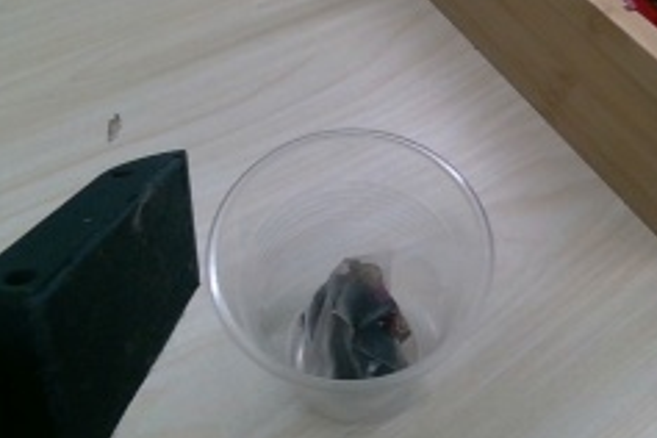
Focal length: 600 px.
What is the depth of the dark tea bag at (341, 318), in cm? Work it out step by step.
Physical size ≈ 3.7 cm
Edge pixels: (300, 318), (403, 318)
Apparent size = 403 - 300 = 103 px
Distance = focal length × physical size / apparent size = 600 × 3.7 / 103 = 21.6 cm
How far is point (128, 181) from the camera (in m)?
0.083
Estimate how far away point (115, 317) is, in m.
0.073
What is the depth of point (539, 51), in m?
0.279
